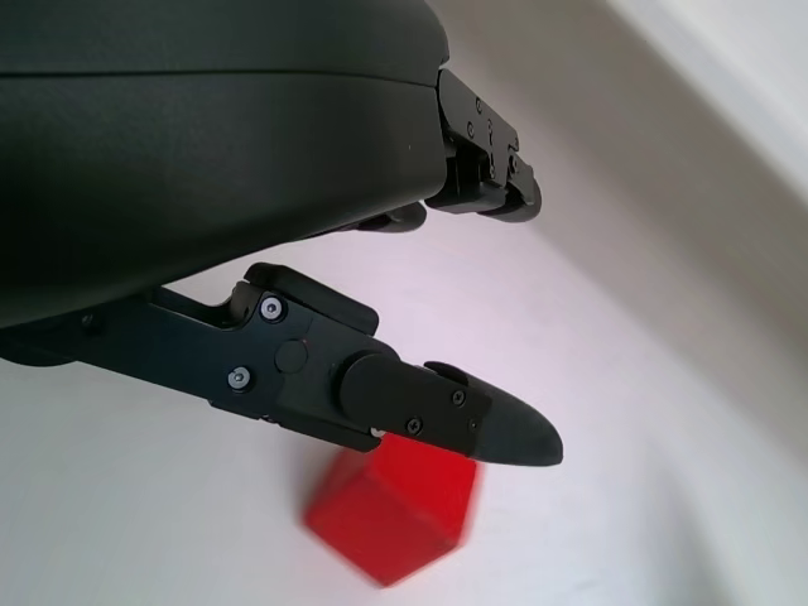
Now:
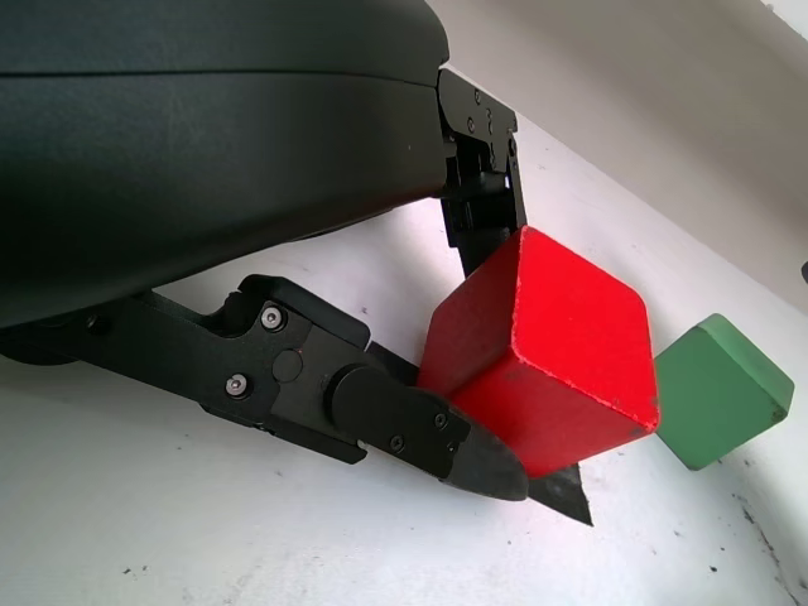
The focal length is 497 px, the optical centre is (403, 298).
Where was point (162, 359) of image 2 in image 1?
on the gripper
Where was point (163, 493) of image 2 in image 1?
out of view
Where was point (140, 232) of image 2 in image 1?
on the gripper
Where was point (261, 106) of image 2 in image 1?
on the gripper
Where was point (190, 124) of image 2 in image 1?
on the gripper
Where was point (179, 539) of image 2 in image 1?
out of view
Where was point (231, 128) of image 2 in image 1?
on the gripper
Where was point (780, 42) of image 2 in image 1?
out of view
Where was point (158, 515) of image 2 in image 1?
out of view
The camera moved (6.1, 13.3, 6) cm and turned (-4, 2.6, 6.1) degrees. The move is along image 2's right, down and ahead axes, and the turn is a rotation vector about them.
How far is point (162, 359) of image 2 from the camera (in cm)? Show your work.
In image 1: it moves with the camera, so can't triangulate
Estimated depth: about 7.3 cm
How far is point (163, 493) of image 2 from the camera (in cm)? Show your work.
In image 1: out of view, so can't triangulate
Estimated depth: about 10.6 cm
